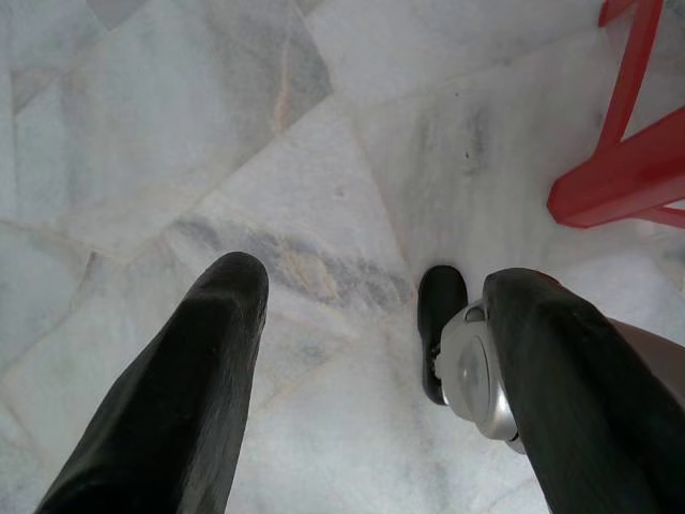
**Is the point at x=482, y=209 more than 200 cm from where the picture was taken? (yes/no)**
No.

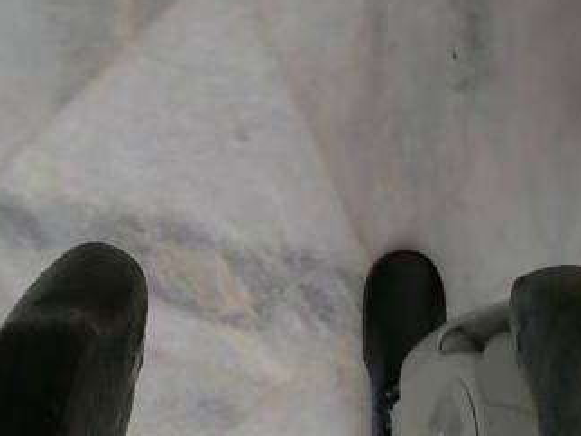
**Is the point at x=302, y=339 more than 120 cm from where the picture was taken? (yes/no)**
No.

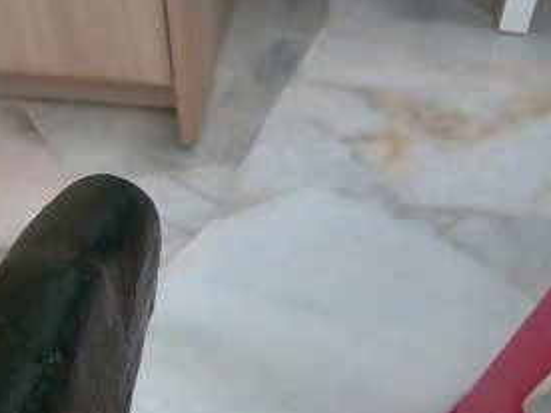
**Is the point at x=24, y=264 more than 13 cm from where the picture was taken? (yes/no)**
No.

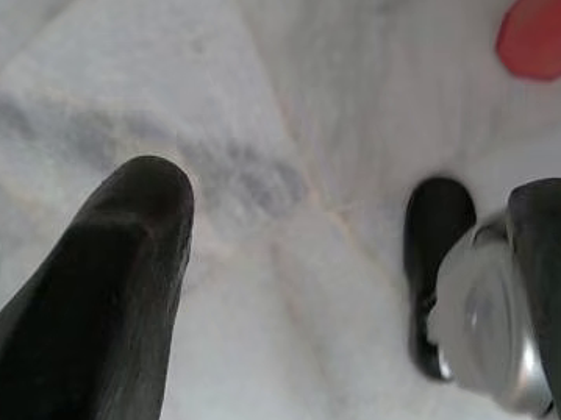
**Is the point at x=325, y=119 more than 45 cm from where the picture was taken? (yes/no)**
Yes.

